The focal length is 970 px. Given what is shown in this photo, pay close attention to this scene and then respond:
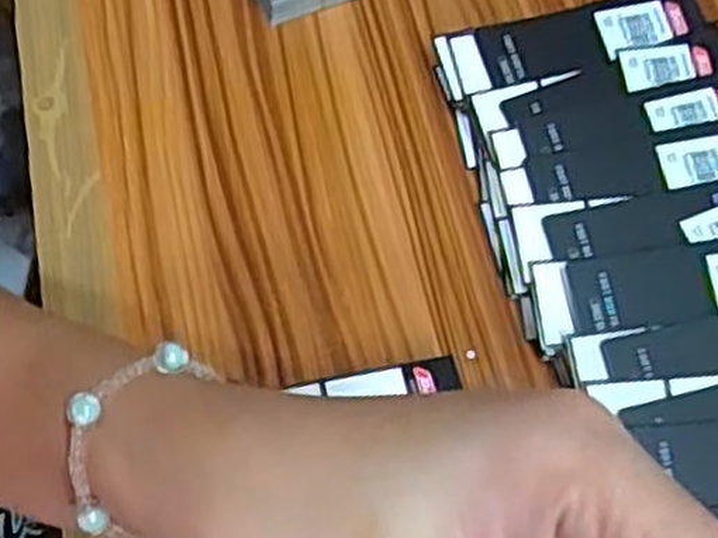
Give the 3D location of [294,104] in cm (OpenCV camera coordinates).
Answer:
(-3.1, -7.8, 45.9)

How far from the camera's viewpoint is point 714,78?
460mm

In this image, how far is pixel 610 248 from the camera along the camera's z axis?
0.419 meters

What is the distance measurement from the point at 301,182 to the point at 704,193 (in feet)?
0.571

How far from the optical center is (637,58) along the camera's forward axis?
0.462m

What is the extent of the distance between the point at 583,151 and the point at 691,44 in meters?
0.082

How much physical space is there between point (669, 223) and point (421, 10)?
16.2cm

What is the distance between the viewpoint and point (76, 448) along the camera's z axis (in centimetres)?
20.1

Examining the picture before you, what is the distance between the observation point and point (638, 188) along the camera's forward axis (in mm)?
434

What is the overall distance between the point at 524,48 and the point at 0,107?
0.396 meters

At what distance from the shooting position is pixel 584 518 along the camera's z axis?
0.528 ft

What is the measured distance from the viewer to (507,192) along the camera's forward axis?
433mm

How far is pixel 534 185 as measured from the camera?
0.432 m

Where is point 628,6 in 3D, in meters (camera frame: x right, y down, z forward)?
(0.126, -0.124, 0.474)

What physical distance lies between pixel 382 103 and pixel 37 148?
0.163 meters

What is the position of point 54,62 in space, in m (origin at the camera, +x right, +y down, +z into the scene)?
(-0.147, -0.099, 0.457)

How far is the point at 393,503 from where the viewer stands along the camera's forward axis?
0.167 metres

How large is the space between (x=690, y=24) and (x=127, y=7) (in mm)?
270
